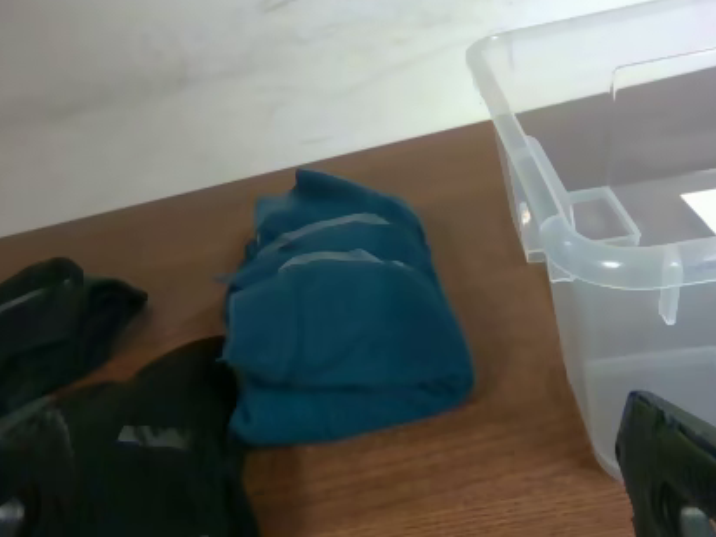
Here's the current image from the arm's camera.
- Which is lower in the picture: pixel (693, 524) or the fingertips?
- Pixel (693, 524)
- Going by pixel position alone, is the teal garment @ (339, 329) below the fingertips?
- Nope
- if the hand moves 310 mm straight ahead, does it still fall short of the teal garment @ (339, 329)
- Nope
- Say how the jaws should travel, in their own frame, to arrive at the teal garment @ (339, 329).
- Left by 5 mm / down by 95 mm / forward by 155 mm
